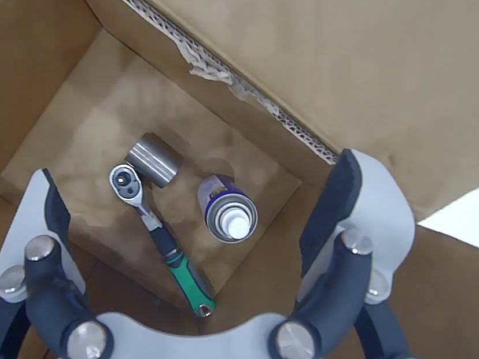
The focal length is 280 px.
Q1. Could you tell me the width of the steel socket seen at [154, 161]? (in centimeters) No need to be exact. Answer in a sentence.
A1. Width-wise, the steel socket seen at [154, 161] comes in at 5 centimeters.

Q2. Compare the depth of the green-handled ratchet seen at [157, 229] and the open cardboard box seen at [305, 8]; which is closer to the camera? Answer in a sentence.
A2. The nearer to the camera, of the green-handled ratchet seen at [157, 229] and the open cardboard box seen at [305, 8], is the open cardboard box.

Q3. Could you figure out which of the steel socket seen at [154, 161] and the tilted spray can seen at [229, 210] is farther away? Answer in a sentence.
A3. Of the steel socket seen at [154, 161] and the tilted spray can seen at [229, 210], the camera is farther from the steel socket.

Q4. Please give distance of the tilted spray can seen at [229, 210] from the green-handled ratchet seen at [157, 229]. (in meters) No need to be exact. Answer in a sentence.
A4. A straight line from the tilted spray can seen at [229, 210] to the green-handled ratchet seen at [157, 229] would be 0.12 meters long.

